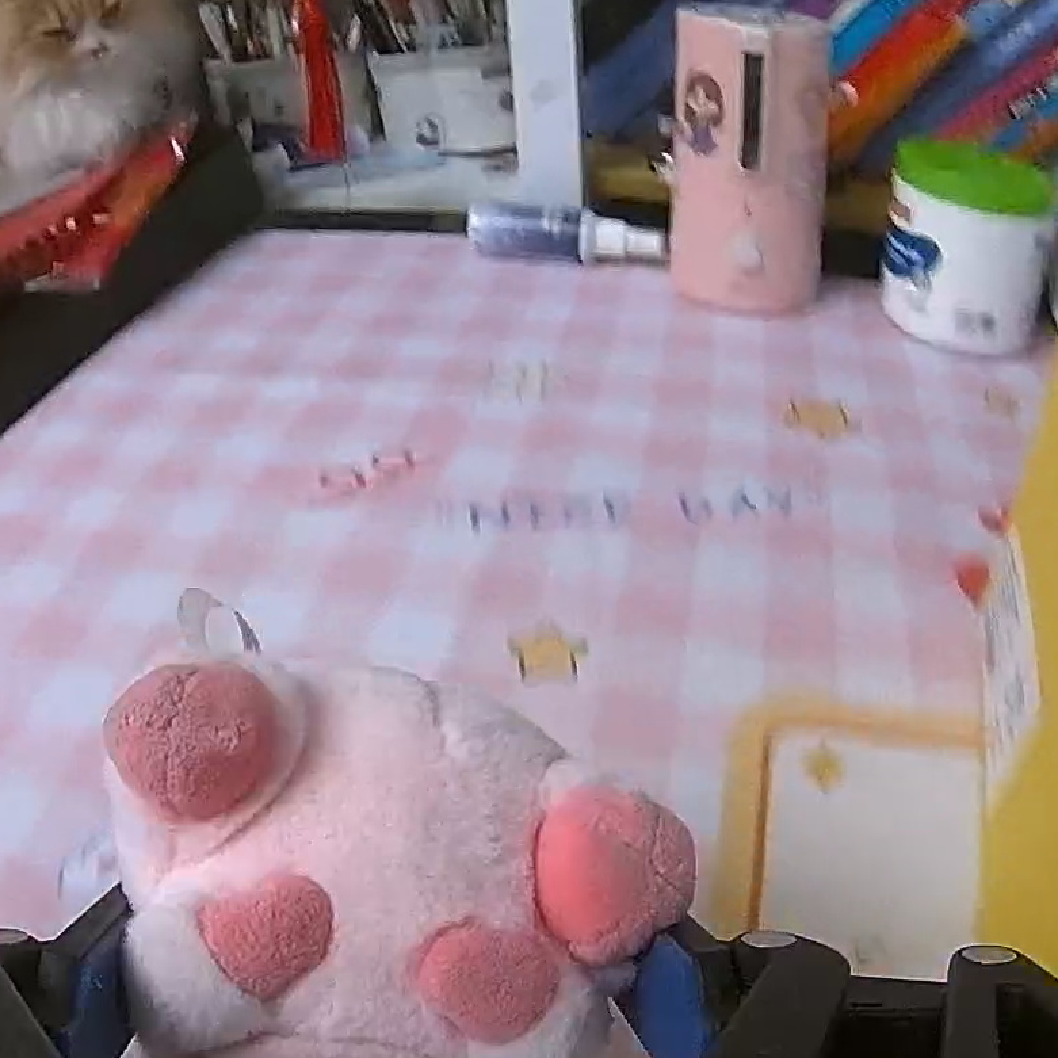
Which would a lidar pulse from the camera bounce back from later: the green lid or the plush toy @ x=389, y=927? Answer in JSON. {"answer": "the green lid"}
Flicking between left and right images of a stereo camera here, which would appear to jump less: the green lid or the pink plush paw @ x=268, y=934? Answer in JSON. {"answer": "the green lid"}
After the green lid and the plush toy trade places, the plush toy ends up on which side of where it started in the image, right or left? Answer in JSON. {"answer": "right"}
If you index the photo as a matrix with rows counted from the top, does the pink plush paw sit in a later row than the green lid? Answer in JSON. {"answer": "yes"}
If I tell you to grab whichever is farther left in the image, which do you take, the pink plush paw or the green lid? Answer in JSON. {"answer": "the pink plush paw"}
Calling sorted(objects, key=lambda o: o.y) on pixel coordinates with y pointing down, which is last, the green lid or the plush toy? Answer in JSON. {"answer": "the plush toy"}
